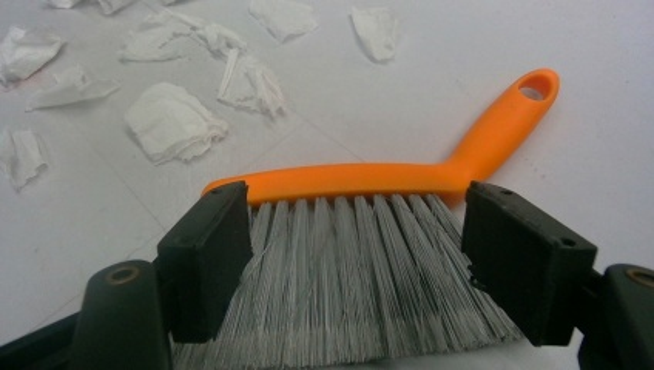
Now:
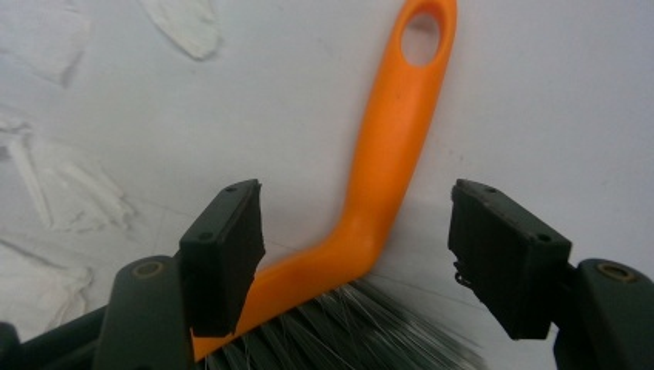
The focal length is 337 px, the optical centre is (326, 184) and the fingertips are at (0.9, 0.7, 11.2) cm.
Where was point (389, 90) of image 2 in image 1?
[505, 103]
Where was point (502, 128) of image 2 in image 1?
[578, 170]
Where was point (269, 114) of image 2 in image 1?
[408, 102]
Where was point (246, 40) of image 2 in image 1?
[409, 64]
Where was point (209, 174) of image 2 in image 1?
[349, 115]
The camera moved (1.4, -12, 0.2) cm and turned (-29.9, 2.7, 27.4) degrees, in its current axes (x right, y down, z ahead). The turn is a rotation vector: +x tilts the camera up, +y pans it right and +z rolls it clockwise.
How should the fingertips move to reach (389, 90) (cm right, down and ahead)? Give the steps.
Match in image 1: (505, 103)
Lens distortion: small
Without the rotation = (505, 103) rotated by (29.9, -2.7, -27.4) degrees = (424, -239)
Shift in y = -239 - 90 = -329 px
Pixels from centre = -239 - 184 = -423 px
Depth = (focal length · move down - pixels from centre · move ahead) / shift = (337 · (-12) - (-423) · 0.2) / (-329) = (-4044 - (-84.6)) / (-329) = -3959.4 / (-329) = 12.0 cm
Right of the camera = (x - centre x) · depth / focal length = (389 - 326) · 12.0 / 337 = 2.2 cm
Down from the camera = (y - centre y) · depth / focal length = (90 - 184) · 12.0 / 337 = -3.3 cm
Offset = (right, down, depth) - fingertips = (2.2, -3.3, 12.0) - (0.9, 0.7, 11.2) = (1.3, -4.0, 0.8) cm
Between the fingers? no
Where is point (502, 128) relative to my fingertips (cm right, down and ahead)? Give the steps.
Match in image 1: (578, 170)
Lens distortion: small
Without the rotation = (578, 170) rotated by (29.9, -2.7, -27.4) degrees = (532, -173)
Shift in y = -173 - 128 = -301 px
Pixels from centre = -173 - 184 = -357 px
Depth = (focal length · move down - pixels from centre · move ahead) / shift = (337 · (-12) - (-357) · 0.2) / (-301) = (-4044 - (-71.4)) / (-301) = -3972.6 / (-301) = 13.2 cm
Right of the camera = (x - centre x) · depth / focal length = (502 - 326) · 13.2 / 337 = 6.9 cm
Down from the camera = (y - centre y) · depth / focal length = (128 - 184) · 13.2 / 337 = -2.2 cm
Offset = (right, down, depth) - fingertips = (6.9, -2.2, 13.2) - (0.9, 0.7, 11.2) = (6.0, -2.9, 2.0) cm
Between the fingers? no
